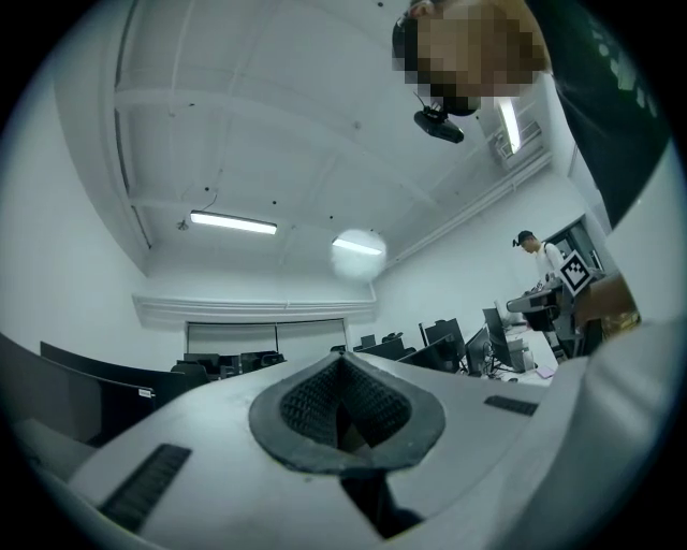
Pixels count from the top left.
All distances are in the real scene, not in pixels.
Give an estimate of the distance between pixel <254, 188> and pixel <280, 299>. roughly 2.1m
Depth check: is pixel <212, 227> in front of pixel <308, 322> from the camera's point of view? yes
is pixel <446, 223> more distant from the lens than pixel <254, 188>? yes
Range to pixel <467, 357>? roughly 0.9m
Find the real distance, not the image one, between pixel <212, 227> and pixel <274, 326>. roughly 2.4m
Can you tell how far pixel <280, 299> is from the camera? roughly 3.2m
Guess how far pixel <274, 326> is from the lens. roughly 3.3m
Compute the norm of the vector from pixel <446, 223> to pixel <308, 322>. roughly 3.8m
